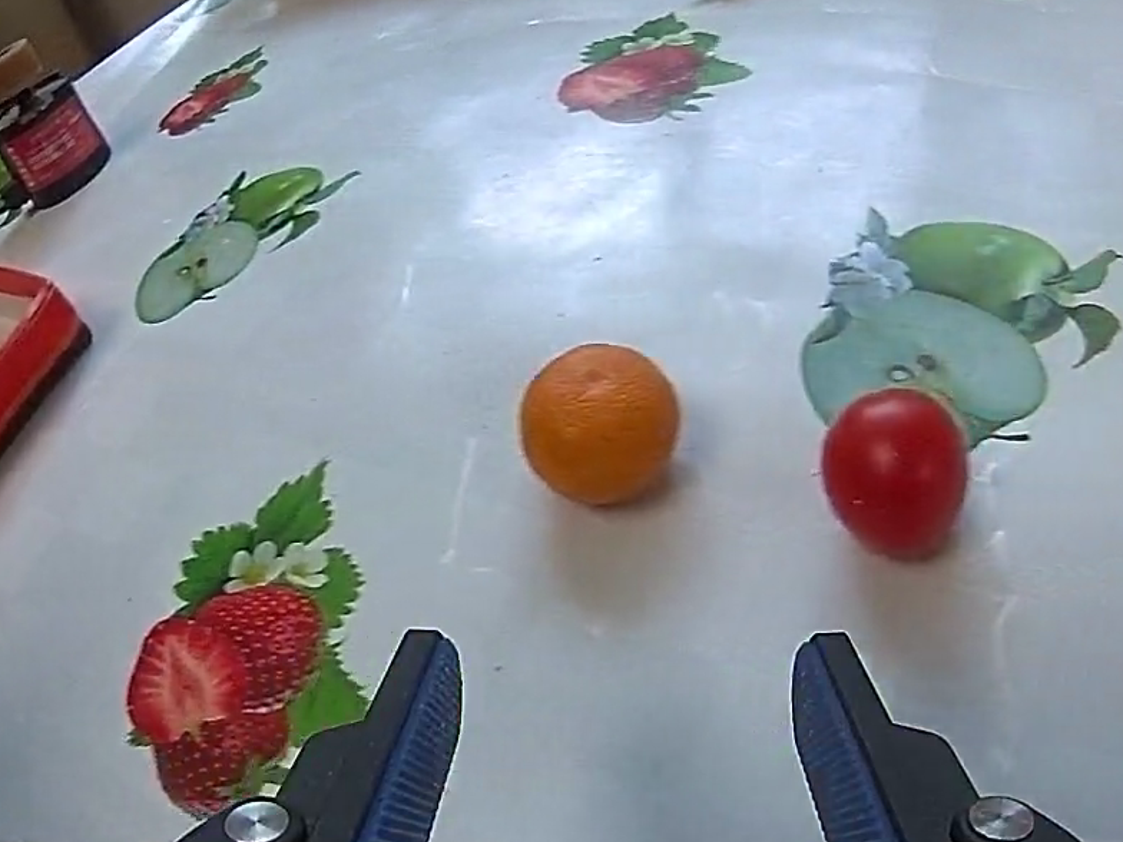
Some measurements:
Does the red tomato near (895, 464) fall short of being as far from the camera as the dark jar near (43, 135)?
yes
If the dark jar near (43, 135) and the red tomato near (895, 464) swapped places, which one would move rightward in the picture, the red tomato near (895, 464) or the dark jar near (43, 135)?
the dark jar
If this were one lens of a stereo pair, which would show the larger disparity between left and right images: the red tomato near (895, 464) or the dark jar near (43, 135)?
the red tomato
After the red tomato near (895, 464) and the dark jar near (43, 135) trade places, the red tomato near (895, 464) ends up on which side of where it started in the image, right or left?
left
